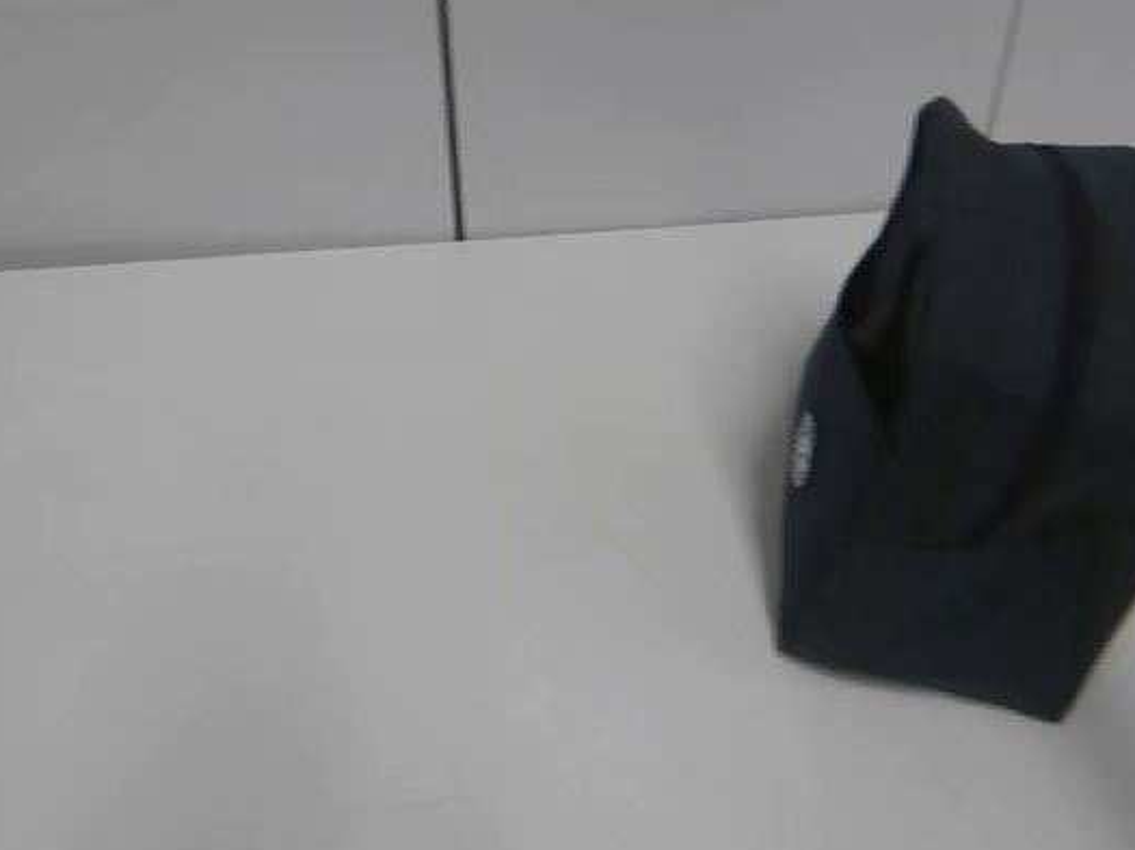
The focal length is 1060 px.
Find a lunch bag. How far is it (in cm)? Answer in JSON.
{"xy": [1008, 427], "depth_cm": 36.3}
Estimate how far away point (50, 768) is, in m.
0.39
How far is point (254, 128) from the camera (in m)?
0.63
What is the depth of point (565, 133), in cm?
67.9
